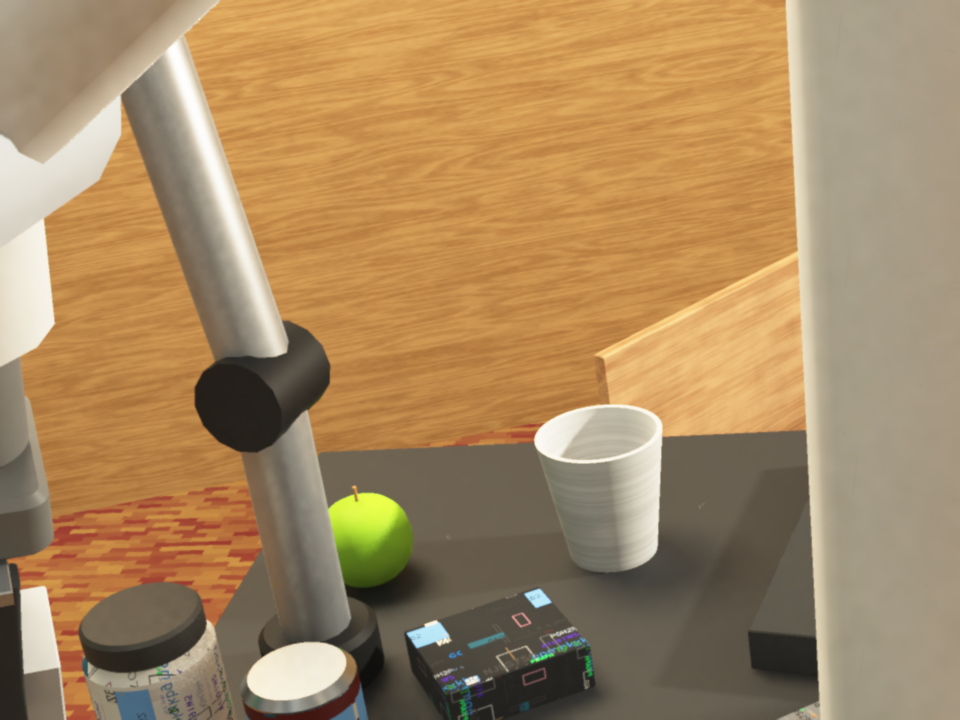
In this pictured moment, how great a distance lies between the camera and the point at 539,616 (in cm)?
95.9

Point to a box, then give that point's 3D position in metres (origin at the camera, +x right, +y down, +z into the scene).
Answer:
(500,658), at (0.011, 0.165, 0.925)

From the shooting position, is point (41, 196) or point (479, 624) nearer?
point (41, 196)

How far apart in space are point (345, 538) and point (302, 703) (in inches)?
12.53

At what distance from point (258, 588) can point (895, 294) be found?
0.723 meters

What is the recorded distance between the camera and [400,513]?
1.064m

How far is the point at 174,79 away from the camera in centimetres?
84.1

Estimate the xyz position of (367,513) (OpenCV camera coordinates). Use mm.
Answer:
(-71, 97, 1051)

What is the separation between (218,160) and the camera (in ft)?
2.834

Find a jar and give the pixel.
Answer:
(154,657)

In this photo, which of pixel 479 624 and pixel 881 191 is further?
pixel 479 624

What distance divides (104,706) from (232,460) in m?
2.431

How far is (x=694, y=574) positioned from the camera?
1.030 meters

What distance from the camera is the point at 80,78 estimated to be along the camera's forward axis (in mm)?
470

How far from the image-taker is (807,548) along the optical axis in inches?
38.92

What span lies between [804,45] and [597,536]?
24.85 inches

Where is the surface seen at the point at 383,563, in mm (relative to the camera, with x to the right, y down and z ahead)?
(-61, 128, 1048)

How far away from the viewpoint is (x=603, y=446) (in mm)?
1080

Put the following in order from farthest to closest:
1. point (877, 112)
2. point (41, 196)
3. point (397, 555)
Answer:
point (397, 555) > point (41, 196) > point (877, 112)
